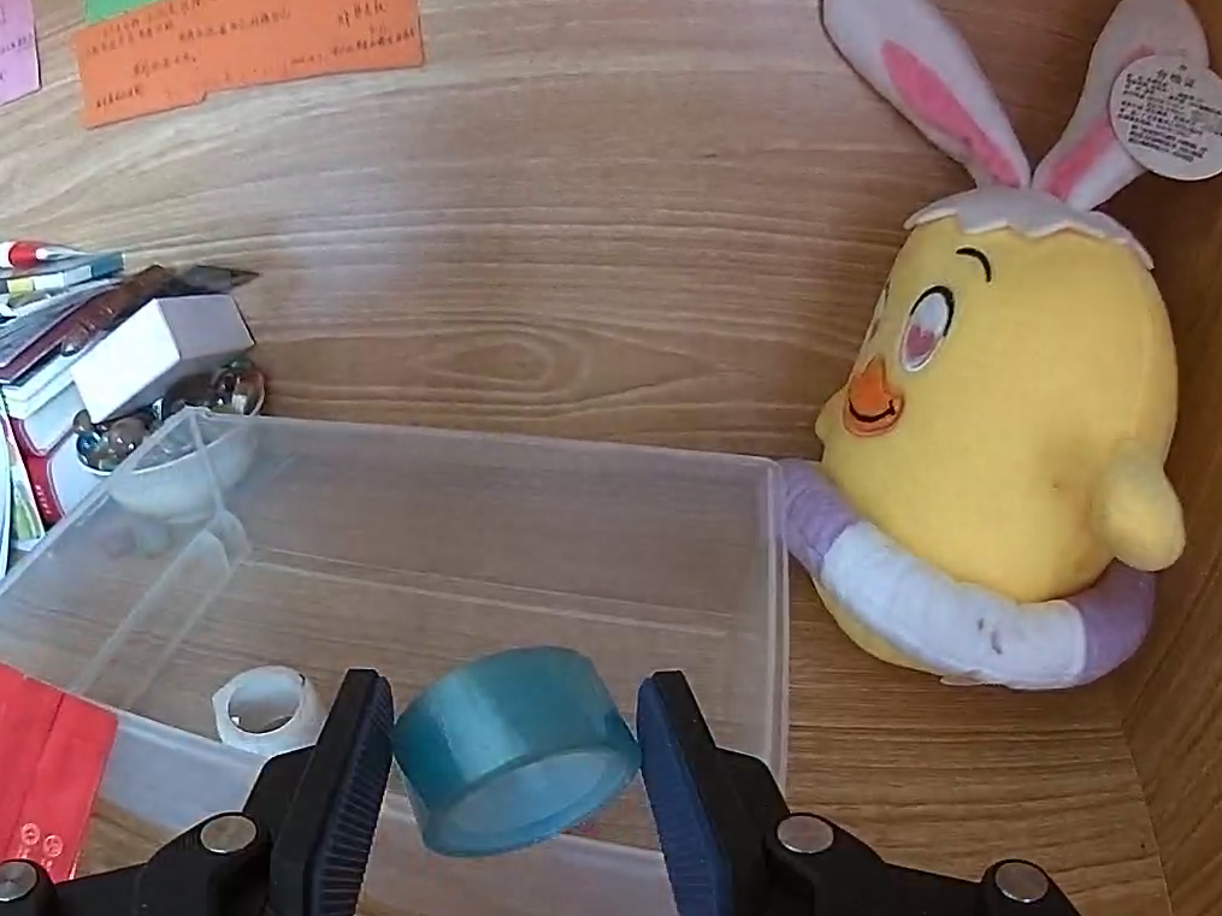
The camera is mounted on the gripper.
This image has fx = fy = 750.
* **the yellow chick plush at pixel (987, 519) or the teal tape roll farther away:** the yellow chick plush
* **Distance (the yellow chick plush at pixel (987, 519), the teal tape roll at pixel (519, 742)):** 6 inches
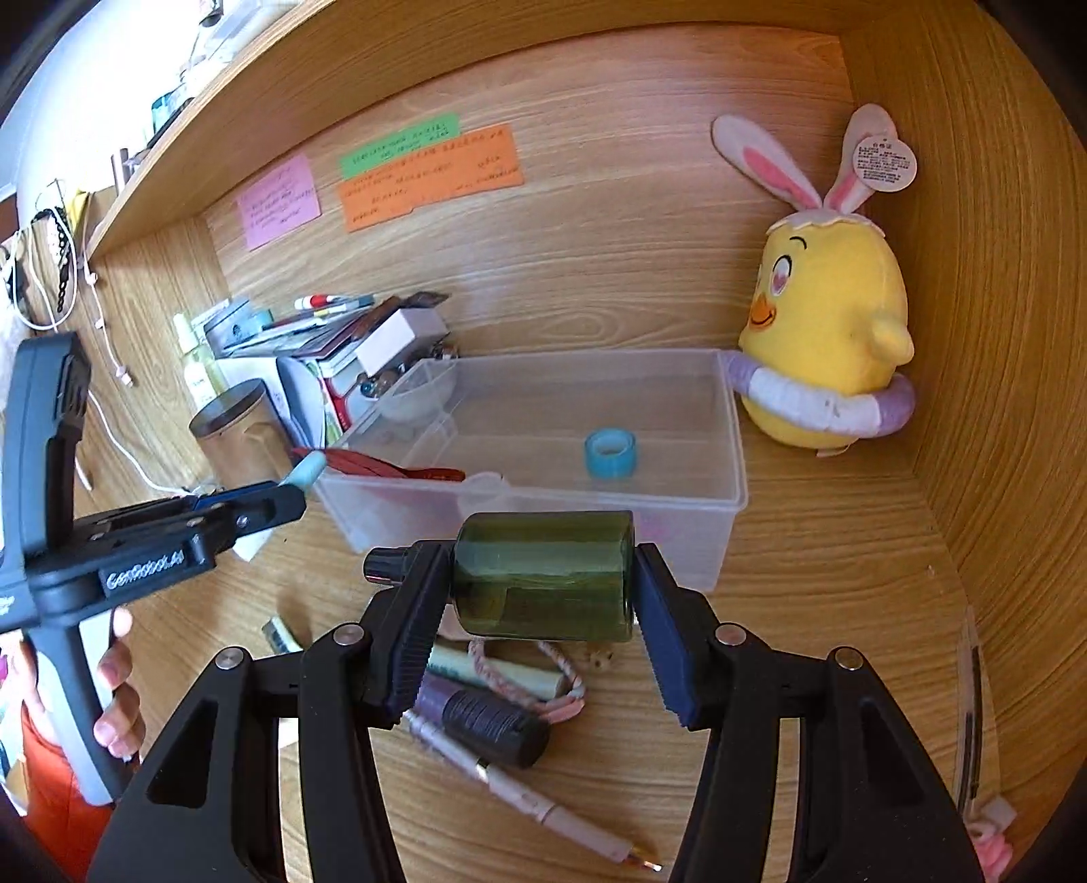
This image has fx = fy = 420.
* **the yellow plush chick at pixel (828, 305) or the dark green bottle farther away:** the yellow plush chick
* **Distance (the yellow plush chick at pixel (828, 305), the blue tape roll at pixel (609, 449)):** 7 inches
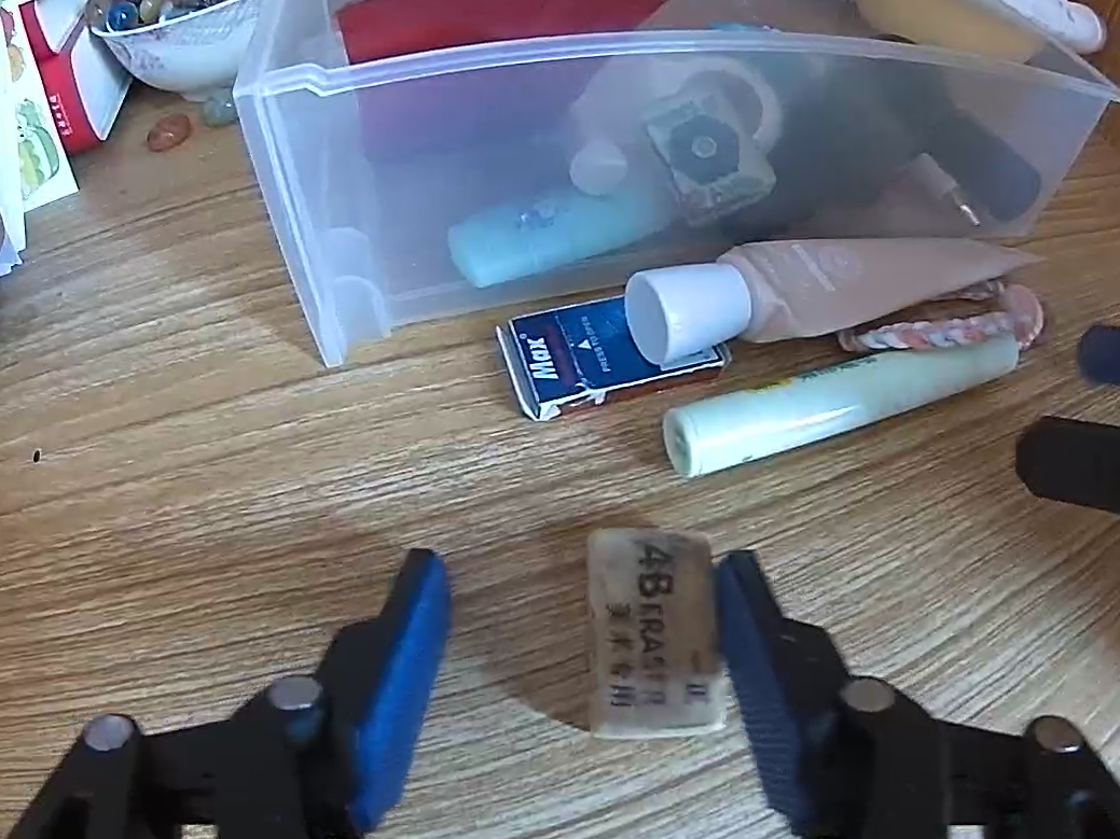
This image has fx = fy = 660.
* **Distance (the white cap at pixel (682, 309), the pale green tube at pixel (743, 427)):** 1 inch
